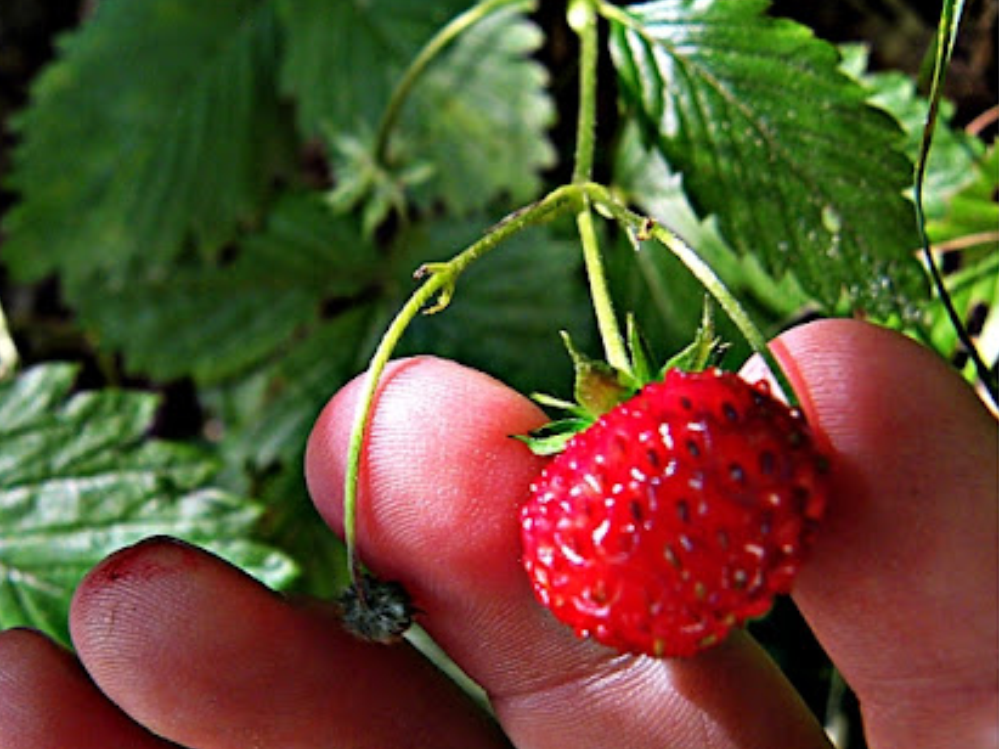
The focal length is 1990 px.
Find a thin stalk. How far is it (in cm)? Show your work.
Location: (399, 327)
Edge pixels: (351, 579), (565, 186)
Size in the image = sqrt((565 - 351)^2 + (579 - 186)^2) = 447 px
Physical size ≈ 2.8 cm
Distance = focal length * physical size / size in the image = 1990 * 2.8 / 447 = 12.5 cm
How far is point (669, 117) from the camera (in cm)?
15.1
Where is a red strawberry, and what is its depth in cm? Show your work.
Location: (674, 514)
Edge pixels: (548, 604), (803, 421)
Size in the image = sqrt((803 - 548)^2 + (604 - 421)^2) = 314 px
Physical size ≈ 1.8 cm
Distance = focal length * physical size / size in the image = 1990 * 1.8 / 314 = 11.4 cm
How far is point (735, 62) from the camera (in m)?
0.149
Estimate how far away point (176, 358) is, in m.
0.183
